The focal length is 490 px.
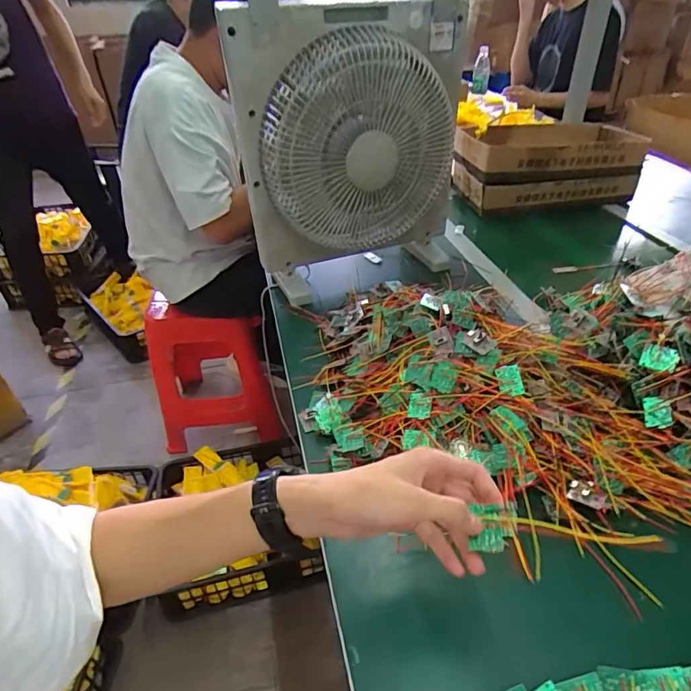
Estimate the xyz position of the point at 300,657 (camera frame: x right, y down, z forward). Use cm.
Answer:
(-9.8, 70.1, 104.5)

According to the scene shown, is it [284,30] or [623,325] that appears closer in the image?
[623,325]

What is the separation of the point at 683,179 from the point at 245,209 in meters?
1.38

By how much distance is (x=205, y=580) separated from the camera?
3.611 ft

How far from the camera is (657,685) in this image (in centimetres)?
34.2

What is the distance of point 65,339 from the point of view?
2.18 meters

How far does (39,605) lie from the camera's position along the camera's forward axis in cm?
30.5

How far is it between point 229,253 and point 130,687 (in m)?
1.02

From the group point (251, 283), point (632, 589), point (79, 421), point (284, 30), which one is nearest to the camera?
point (632, 589)

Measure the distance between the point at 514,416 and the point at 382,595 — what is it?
232 mm

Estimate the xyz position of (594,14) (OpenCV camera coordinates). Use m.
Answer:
(0.617, -0.808, 1.217)

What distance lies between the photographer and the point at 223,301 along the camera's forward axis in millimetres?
1415

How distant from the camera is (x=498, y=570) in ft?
1.49

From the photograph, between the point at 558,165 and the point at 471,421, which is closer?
the point at 471,421

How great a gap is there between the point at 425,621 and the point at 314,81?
0.73m

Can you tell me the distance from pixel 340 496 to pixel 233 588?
3.148 feet

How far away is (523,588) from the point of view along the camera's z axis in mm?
440

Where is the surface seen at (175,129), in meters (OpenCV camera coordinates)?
(-0.356, -0.454, 1.106)

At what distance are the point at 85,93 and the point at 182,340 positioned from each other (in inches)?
49.70

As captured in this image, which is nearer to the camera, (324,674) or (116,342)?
(324,674)

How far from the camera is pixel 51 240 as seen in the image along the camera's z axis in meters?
2.50

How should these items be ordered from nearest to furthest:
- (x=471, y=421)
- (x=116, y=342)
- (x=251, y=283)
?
(x=471, y=421)
(x=251, y=283)
(x=116, y=342)

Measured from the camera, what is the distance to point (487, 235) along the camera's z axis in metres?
1.23
